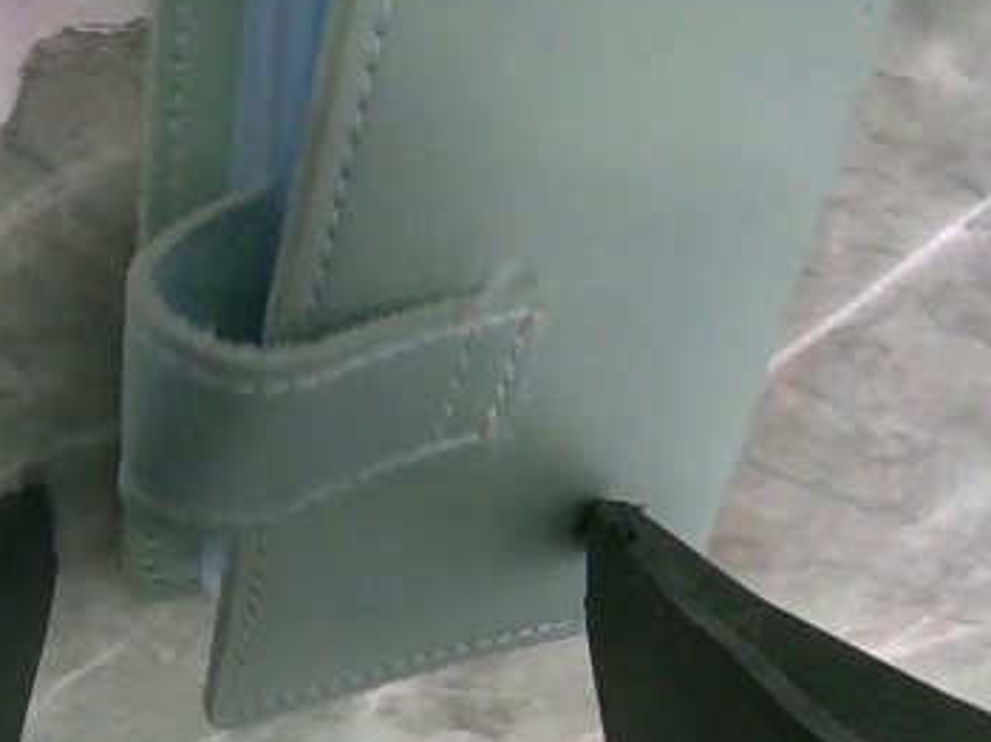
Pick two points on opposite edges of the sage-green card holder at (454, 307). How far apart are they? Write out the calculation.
True size ≈ 7.6 cm
Edges: (143, 195), (801, 274)
Size in pixels = √((801 − 143)² + (274 − 195)²) = 663 px
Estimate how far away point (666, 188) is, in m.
0.124
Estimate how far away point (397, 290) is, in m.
0.112
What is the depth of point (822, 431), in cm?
18.2
